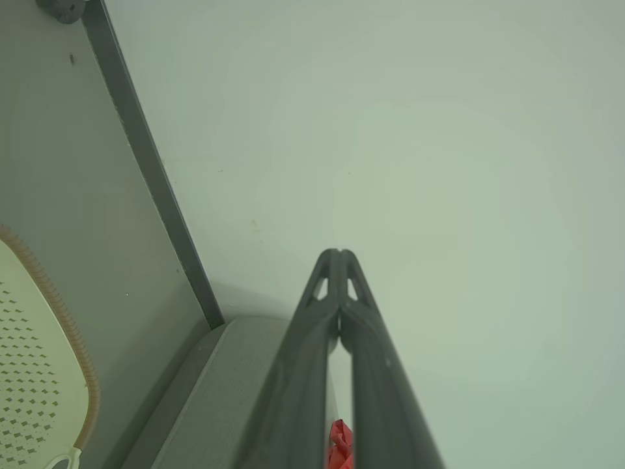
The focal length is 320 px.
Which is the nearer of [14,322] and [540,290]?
[14,322]

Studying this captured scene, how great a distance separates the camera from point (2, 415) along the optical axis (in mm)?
379

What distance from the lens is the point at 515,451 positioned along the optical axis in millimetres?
977

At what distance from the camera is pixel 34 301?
13.63 inches

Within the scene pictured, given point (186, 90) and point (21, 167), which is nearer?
point (21, 167)

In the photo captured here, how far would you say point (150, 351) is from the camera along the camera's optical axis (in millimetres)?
684

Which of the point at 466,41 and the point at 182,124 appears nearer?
the point at 466,41

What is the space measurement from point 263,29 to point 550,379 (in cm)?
106.4

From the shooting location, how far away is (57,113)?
0.516 m

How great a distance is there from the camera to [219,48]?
0.553 meters

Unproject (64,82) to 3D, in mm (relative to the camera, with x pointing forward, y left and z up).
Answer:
(527, 398, 244)

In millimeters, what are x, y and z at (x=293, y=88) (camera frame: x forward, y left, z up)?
(566, 31, 255)

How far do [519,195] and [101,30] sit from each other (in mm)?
809

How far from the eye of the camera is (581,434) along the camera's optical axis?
0.871 meters

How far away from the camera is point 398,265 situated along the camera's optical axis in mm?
708

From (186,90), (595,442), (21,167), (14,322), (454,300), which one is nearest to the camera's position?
(14,322)

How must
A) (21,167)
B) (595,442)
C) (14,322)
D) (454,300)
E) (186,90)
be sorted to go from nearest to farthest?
1. (14,322)
2. (21,167)
3. (186,90)
4. (454,300)
5. (595,442)

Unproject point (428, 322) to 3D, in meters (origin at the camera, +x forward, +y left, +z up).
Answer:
(0.772, -0.292, -0.221)

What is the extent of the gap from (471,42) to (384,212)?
32.0cm

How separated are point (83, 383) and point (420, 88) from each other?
646 mm

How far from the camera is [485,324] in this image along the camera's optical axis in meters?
0.746

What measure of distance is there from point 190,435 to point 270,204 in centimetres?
46.0

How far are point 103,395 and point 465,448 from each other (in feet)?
3.609
